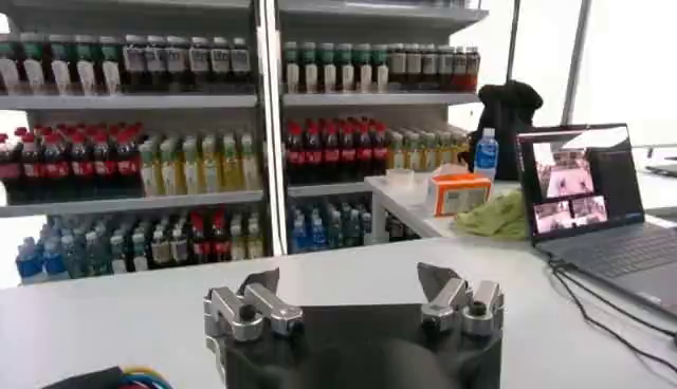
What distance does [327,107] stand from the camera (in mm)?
1683

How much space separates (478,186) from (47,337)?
0.882m

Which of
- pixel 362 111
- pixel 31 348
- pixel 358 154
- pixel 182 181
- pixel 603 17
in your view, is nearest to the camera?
pixel 31 348

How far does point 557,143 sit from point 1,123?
6.622 ft

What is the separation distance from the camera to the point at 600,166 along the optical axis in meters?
0.791

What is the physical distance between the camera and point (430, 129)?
163.2 cm

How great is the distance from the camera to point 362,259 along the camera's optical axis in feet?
2.175

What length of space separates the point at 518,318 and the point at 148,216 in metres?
1.492

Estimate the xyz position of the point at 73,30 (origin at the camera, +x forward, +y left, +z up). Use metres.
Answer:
(1.381, 1.074, 0.681)

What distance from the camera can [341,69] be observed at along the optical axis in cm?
138.3

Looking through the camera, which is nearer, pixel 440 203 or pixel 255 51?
pixel 440 203

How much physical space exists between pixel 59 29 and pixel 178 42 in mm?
565

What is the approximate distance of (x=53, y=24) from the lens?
1363 mm

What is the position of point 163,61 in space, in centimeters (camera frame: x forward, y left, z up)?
(122.5, 63.3, 49.1)

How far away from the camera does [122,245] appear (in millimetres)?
1309

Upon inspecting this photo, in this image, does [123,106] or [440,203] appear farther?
[123,106]

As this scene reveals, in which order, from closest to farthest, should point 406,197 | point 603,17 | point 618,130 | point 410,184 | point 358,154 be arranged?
1. point 618,130
2. point 406,197
3. point 410,184
4. point 358,154
5. point 603,17

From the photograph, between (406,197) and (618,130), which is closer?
(618,130)

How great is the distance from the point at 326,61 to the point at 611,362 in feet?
4.125

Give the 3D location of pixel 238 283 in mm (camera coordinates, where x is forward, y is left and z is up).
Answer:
(576, 172, -136)

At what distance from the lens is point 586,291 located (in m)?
0.560

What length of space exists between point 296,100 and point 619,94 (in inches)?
85.65

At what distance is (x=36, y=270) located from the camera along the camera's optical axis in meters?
1.247
